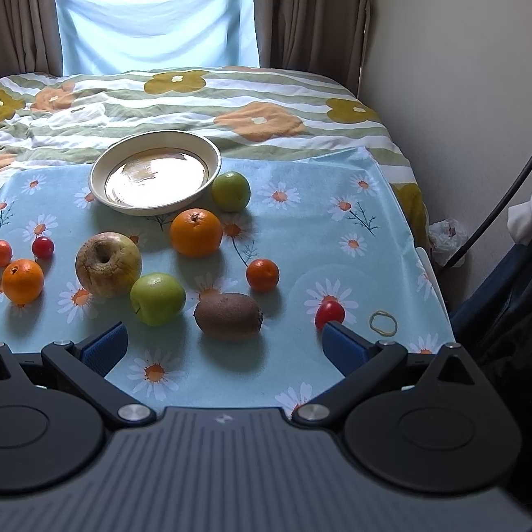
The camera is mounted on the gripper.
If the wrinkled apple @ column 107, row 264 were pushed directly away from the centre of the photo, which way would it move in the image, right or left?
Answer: left
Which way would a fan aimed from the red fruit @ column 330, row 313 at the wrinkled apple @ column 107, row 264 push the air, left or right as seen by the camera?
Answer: left
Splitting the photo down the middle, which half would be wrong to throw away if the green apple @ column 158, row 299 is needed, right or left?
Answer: left
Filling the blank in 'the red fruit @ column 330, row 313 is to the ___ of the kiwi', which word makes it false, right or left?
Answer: left
